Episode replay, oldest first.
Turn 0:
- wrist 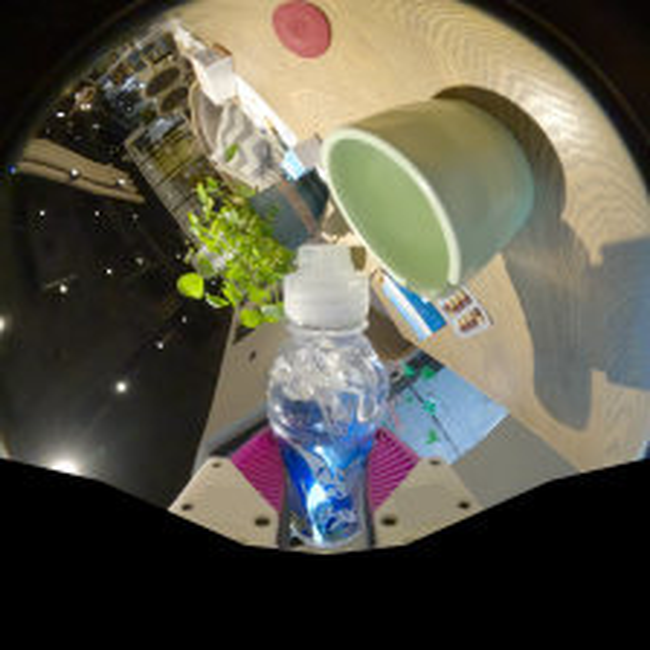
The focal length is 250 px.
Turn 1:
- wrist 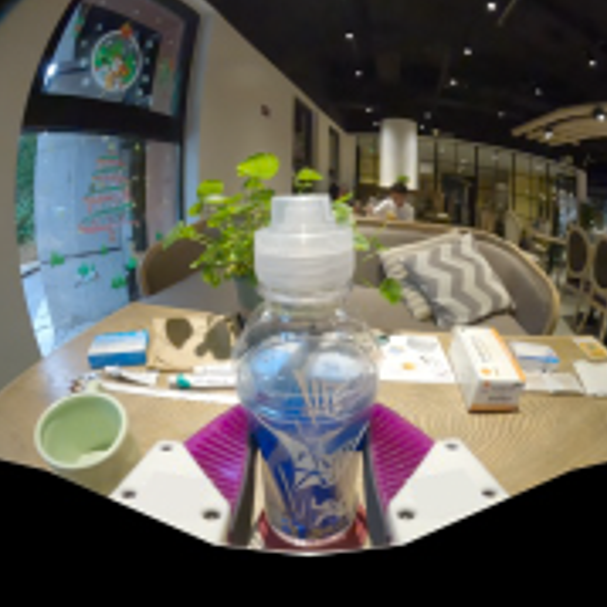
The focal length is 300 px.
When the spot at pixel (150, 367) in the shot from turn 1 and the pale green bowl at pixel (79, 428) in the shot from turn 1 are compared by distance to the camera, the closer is the pale green bowl at pixel (79, 428) in the shot from turn 1.
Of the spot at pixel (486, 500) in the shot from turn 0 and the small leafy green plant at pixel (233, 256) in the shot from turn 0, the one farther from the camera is the spot at pixel (486, 500) in the shot from turn 0.
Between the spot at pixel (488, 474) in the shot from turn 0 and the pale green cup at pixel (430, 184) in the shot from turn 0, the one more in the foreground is the pale green cup at pixel (430, 184) in the shot from turn 0.
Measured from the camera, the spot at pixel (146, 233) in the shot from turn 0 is 3.9 m away.
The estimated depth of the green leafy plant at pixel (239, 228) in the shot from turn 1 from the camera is 0.4 m.
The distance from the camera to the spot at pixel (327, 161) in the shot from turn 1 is 4.9 m.
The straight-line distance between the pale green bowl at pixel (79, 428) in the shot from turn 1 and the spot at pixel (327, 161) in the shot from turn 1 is 5.5 m.
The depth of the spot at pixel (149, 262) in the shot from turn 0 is 3.7 m.
